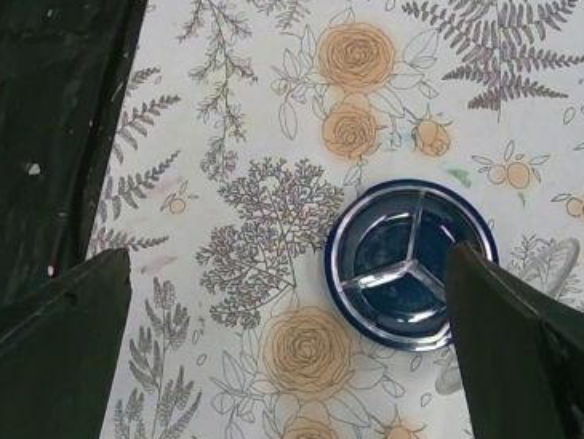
- From the camera's point of view, which is nearer: the point at column 84, row 122 or the point at column 260, row 438?
- the point at column 260, row 438
- Estimate the real-world distance between the point at column 92, row 354 and the round silvery-blue tin @ column 410, row 265. Measure in inches.
- about 7.1 inches
- The round silvery-blue tin @ column 410, row 265 — depth? Measure in inches.
- about 10.9 inches
- the point at column 264, row 382 further than 20 inches from cam
- no
- Which one's further back, the point at column 567, row 100 or the point at column 456, row 303?
- the point at column 567, row 100
